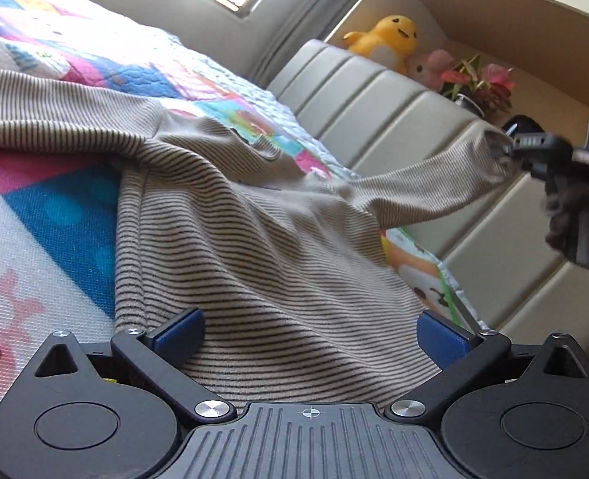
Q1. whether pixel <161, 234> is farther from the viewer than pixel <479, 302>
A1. No

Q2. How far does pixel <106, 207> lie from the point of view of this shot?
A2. 164 millimeters

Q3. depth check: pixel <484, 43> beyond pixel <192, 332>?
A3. Yes

